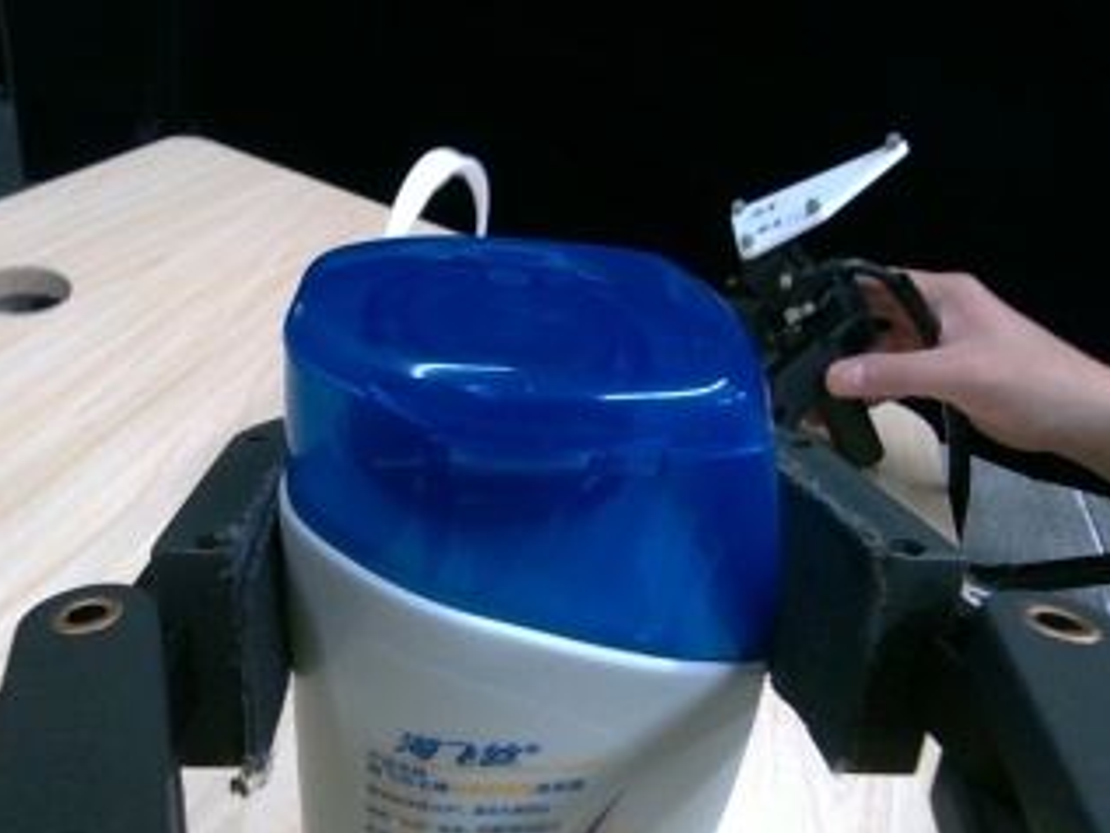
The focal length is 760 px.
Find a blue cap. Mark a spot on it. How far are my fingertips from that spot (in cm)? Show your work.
Where the fingertips would meet: at (516, 470), depth ~ 11.4 cm
Blue cap: at (530, 467), depth ~ 6.8 cm
Ahead = object depth - fingertip depth = 6.8 - 11.4 = -4.6 cm
Right of the fingertips ~ -0.3 cm
Down from the fingertips ~ -0.3 cm
Distance = sqrt(ahead**2 + right**2 + down**2) = sqrt((-4.6)**2 + (-0.3)**2 + (-0.3)**2) = 4.6 cm
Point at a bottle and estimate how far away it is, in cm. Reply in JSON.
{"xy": [530, 537], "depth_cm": 6.9}
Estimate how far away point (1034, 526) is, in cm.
164.0
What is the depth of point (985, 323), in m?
0.367
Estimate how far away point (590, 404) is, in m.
0.067
